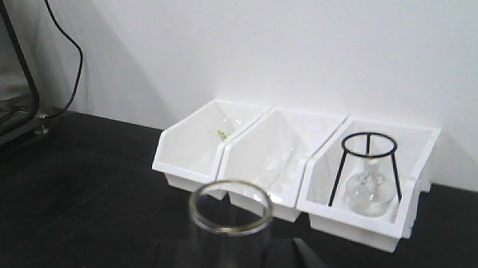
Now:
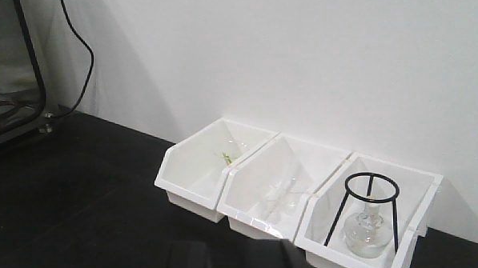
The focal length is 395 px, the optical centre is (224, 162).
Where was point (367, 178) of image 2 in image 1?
[364, 137]
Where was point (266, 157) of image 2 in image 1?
[261, 130]
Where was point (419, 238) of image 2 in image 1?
[423, 193]
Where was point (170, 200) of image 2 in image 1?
[169, 183]
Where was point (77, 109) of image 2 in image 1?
[70, 108]
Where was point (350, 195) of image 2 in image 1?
[348, 154]
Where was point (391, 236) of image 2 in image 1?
[395, 191]
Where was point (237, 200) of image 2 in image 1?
[236, 174]
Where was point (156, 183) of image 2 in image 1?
[153, 167]
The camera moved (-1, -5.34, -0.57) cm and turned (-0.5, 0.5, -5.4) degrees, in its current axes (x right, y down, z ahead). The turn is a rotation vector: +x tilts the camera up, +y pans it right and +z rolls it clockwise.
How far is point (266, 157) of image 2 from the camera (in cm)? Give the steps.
Match in image 1: (261, 130)
Lens distortion: small
With the camera's turn undone = (261, 130) rotated by (0.5, -0.5, 5.4) degrees = (261, 130)
Disparity in y = 130 - 157 = -27 px
Pixels from centre = 130 - 162 = -32 px
Depth = (focal length · move down - pixels from centre · move ahead) / disparity = (395 · (-5.34) - (-32) · (-0.57)) / (-27) = (-2109.3 - 18.24) / (-27) = -2127.54 / (-27) = 78.8 cm
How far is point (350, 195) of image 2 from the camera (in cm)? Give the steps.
Match in image 1: (348, 154)
Lens distortion: small
With the camera's turn undone = (348, 154) rotated by (0.5, -0.5, 5.4) degrees = (345, 162)
Disparity in y = 162 - 195 = -33 px
Pixels from centre = 162 - 162 = 0 px
Depth = (focal length · move down - pixels from centre · move ahead) / disparity = (395 · (-5.34) - 0 · (-0.57)) / (-33) = (-2109.3 - 0) / (-33) = -2109.3 / (-33) = 63.9 cm
